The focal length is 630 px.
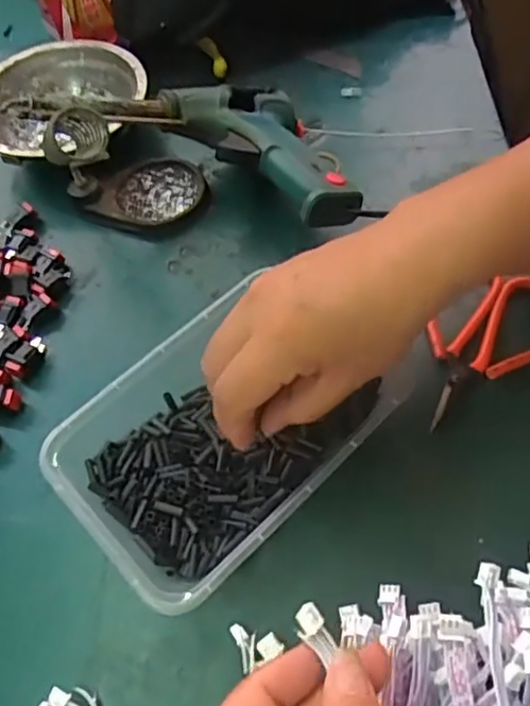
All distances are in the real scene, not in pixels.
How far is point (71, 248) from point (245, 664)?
11.11 inches

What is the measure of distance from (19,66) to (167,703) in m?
0.444

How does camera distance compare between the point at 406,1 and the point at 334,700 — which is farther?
the point at 406,1

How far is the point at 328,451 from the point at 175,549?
0.292 ft

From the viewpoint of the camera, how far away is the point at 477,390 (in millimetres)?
346

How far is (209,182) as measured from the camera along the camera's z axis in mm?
455

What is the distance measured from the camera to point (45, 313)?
40.0cm

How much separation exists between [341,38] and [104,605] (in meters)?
0.457

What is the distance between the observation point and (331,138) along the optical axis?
17.63 inches

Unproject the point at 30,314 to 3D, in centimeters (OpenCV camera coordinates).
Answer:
(-14.4, -2.4, 39.5)

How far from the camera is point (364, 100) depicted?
1.546 feet

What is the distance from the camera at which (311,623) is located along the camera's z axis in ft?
0.742

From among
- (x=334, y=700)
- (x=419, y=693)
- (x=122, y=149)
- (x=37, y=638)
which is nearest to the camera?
(x=334, y=700)

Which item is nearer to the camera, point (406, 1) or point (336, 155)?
point (336, 155)

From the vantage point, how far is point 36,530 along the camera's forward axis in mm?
334

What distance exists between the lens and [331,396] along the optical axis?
28.6cm

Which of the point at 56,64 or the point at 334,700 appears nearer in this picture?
the point at 334,700

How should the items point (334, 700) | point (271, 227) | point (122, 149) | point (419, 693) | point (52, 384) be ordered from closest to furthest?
point (334, 700)
point (419, 693)
point (52, 384)
point (271, 227)
point (122, 149)

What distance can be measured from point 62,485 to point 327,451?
5.14 inches

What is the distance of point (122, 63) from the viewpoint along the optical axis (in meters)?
0.477

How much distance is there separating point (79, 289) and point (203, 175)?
12.0 centimetres

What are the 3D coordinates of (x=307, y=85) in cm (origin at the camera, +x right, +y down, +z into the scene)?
(3.4, -21.3, 48.8)

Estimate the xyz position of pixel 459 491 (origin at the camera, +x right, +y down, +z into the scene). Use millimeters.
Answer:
(104, 73, 336)
